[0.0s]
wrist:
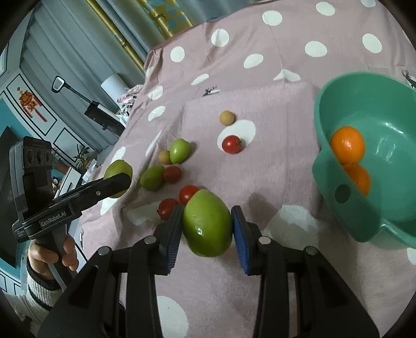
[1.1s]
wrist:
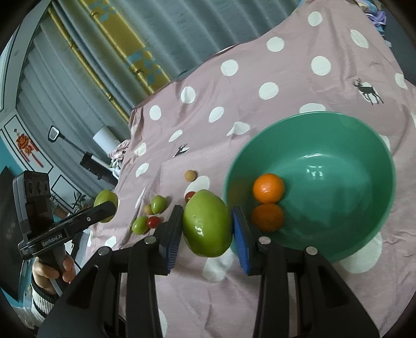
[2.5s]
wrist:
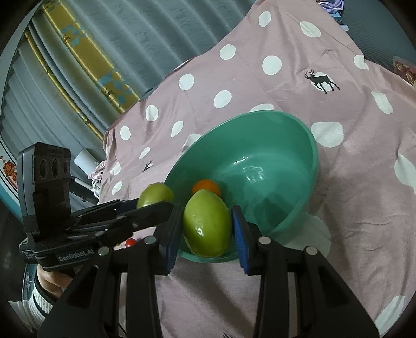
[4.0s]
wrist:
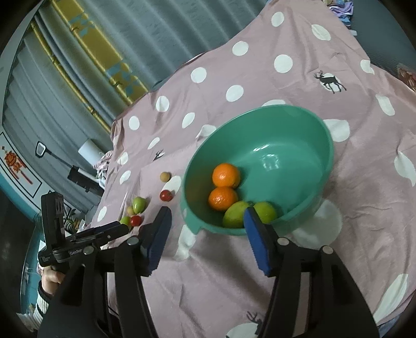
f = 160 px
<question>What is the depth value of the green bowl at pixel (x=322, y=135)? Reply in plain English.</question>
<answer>The camera is separated from the green bowl at pixel (x=322, y=135) by 14.9 centimetres.</answer>
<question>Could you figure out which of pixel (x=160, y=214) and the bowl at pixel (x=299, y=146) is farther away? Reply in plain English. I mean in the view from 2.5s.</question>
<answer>Of pixel (x=160, y=214) and the bowl at pixel (x=299, y=146), the one with the larger depth is the bowl at pixel (x=299, y=146).</answer>
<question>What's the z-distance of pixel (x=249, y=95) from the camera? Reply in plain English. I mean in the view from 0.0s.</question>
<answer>Relative to the camera, pixel (x=249, y=95) sits at a depth of 26.6 centimetres.</answer>
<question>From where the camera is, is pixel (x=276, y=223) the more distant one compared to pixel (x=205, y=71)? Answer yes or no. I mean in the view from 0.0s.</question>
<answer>no</answer>
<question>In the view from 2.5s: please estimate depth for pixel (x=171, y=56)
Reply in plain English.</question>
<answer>The z-distance from the camera to pixel (x=171, y=56) is 79.8 centimetres.</answer>
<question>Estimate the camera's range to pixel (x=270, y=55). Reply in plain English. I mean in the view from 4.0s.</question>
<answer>In camera coordinates, pixel (x=270, y=55) has a depth of 40.0 centimetres.</answer>
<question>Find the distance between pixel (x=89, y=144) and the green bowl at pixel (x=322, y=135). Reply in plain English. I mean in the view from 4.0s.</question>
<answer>Straight-line distance, pixel (x=89, y=144) to the green bowl at pixel (x=322, y=135): 148.2 centimetres.</answer>
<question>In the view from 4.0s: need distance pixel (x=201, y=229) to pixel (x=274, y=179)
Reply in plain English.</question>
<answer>The segment joining pixel (x=201, y=229) and pixel (x=274, y=179) has a length of 14.1 centimetres.</answer>
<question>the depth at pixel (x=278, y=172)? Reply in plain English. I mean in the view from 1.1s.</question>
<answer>The depth at pixel (x=278, y=172) is 24.1 centimetres.</answer>
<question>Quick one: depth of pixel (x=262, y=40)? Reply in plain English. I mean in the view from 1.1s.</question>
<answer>The distance from the camera to pixel (x=262, y=40) comes out to 41.3 centimetres.</answer>
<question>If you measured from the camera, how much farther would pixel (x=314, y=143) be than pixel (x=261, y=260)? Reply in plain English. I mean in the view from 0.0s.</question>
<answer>Taking pixel (x=261, y=260) as the reference, pixel (x=314, y=143) is farther away by 7.2 centimetres.</answer>
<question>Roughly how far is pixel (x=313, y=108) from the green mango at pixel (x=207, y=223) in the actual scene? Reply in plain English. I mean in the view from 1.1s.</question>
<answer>The actual distance between pixel (x=313, y=108) and the green mango at pixel (x=207, y=223) is close to 37.0 centimetres.</answer>
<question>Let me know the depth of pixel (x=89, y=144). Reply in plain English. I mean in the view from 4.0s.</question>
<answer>The image puts pixel (x=89, y=144) at a depth of 107.0 centimetres.</answer>
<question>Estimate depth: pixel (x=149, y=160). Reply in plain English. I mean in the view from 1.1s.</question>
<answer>The distance from the camera to pixel (x=149, y=160) comes out to 61.1 centimetres.</answer>
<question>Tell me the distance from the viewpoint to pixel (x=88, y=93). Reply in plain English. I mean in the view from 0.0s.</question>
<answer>The camera sees pixel (x=88, y=93) at a depth of 115.3 centimetres.</answer>
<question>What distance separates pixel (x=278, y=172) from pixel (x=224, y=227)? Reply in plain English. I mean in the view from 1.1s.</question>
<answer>The real-world distance between pixel (x=278, y=172) and pixel (x=224, y=227) is approximately 17.7 centimetres.</answer>
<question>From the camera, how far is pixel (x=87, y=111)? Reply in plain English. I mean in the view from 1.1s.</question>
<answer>The distance from the camera to pixel (x=87, y=111) comes out to 110.4 centimetres.</answer>
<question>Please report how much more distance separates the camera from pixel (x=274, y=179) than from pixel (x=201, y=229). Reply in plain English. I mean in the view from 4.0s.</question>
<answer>Pixel (x=274, y=179) is farther from the camera than pixel (x=201, y=229) by 7.3 centimetres.</answer>
